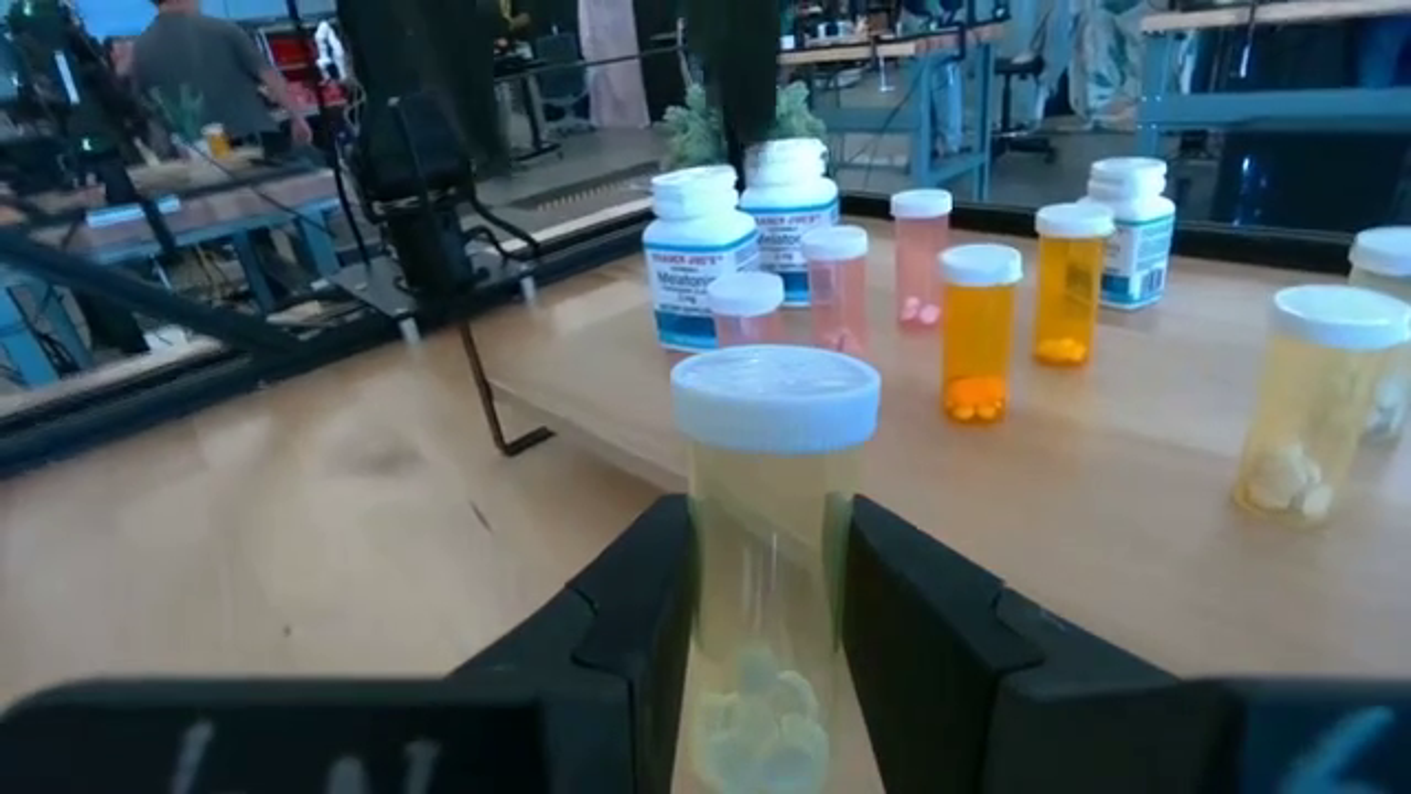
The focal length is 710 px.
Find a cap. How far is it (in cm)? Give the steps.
Position in the image: (977, 265)
Endpoints: (942, 264), (1021, 264)
Size in the image = 1021 - 942 = 79 px
Real size ≈ 2.6 cm
Distance = focal length * real size / size in the image = 710 * 2.6 / 79 = 23.4 cm
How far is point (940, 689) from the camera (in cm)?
6.8
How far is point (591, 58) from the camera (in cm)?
494.9
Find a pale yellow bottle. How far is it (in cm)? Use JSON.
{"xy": [772, 400], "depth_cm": 7.8}
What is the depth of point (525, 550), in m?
0.307
